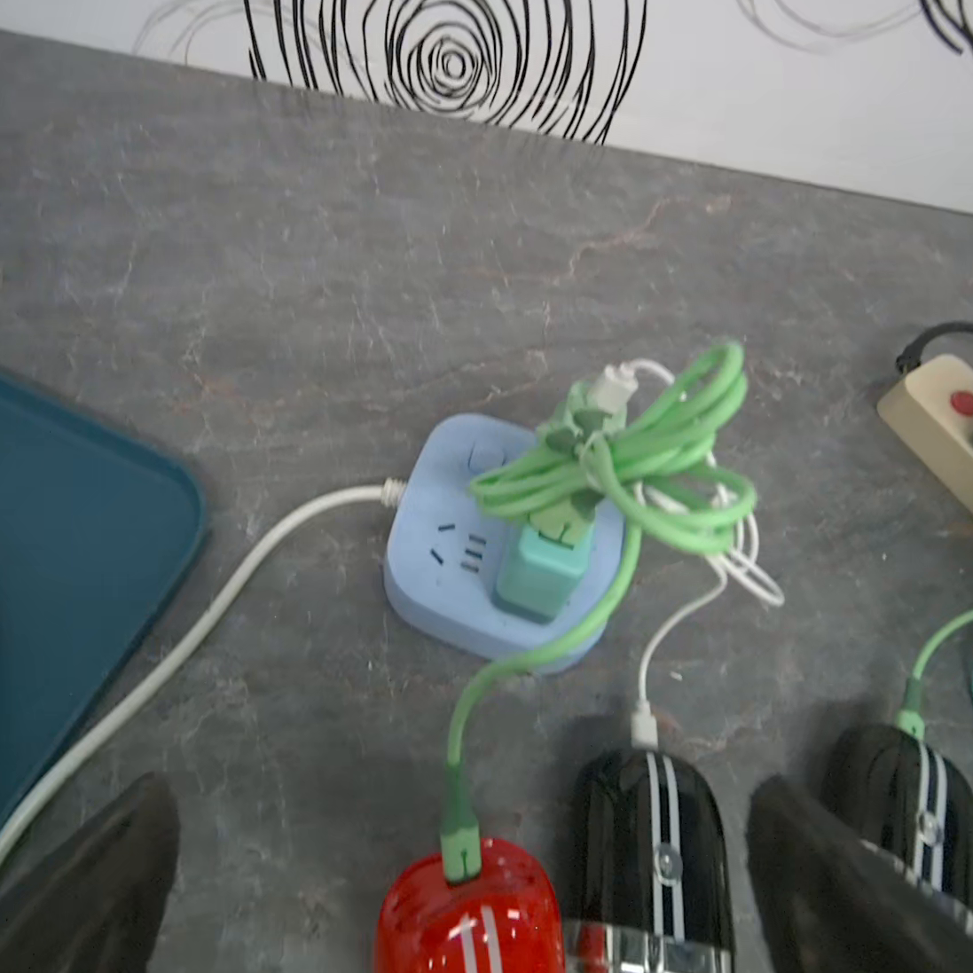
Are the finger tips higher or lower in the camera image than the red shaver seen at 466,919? The finger tips are higher in the camera image.
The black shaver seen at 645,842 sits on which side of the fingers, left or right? I'd say right.
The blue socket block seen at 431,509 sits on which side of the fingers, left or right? I'd say left.
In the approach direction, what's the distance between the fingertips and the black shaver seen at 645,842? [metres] Looks like 0.064 m.
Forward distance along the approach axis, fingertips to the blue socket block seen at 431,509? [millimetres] 157 mm.
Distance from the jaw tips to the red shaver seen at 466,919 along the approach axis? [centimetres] 2.8 cm from the fingertips.
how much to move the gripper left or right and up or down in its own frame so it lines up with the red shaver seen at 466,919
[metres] Shift 0.001 m to the right and 0.088 m down.
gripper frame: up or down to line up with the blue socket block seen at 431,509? Shift down.
